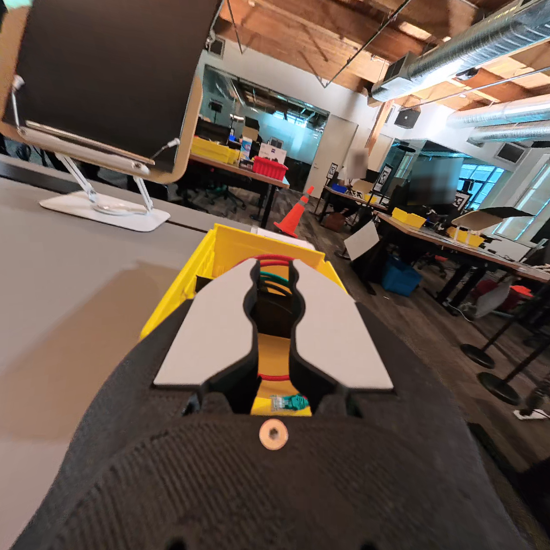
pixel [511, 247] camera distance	4.87 m
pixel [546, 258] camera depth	2.57 m
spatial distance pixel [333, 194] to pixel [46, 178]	4.34 m
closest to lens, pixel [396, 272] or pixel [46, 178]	pixel [46, 178]
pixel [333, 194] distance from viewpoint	4.39 m
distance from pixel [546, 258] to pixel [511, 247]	3.05 m
